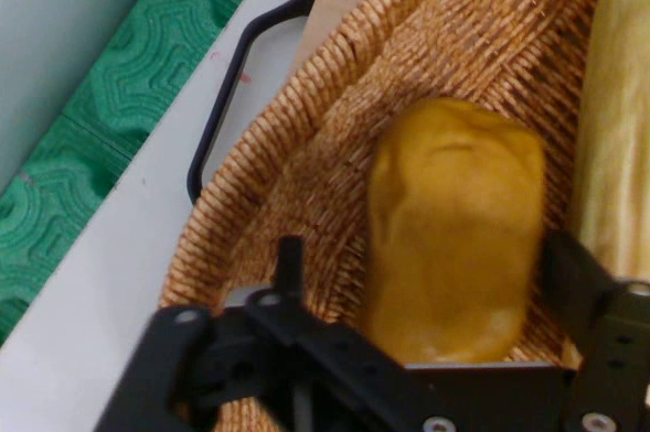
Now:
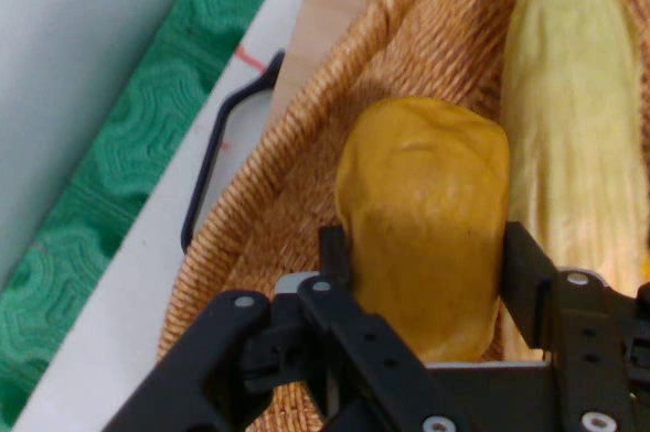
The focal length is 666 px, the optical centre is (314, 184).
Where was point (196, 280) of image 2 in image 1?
[210, 230]
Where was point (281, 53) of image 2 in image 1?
out of view
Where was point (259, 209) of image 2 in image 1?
[291, 151]
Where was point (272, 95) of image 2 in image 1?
[306, 22]
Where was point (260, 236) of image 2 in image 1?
[287, 183]
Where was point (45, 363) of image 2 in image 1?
[25, 303]
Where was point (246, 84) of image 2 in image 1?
[276, 7]
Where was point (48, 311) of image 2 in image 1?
[30, 248]
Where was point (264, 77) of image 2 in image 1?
[298, 0]
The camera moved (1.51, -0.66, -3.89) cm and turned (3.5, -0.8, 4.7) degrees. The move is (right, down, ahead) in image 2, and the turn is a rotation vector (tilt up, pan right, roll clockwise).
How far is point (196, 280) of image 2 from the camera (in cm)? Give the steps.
Match in image 1: (210, 230)
Lens distortion: small
Corrected for the turn = (210, 230) rotated by (-3.5, 0.8, -4.7) degrees = (225, 279)
Parallax in x = 225 - 196 = 29 px
Pixels from centre = 225 - 314 = -89 px
Depth = (focal length * move right - pixels from centre * move ahead) / parallax = (666 * 1.51 - (-89) * (-3.89)) / 29 = (1005.66 - 346.21) / 29 = 659.45 / 29 = 22.7 cm
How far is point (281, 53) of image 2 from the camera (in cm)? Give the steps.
Match in image 1: out of view, so can't triangulate
Depth ~ 31.0 cm
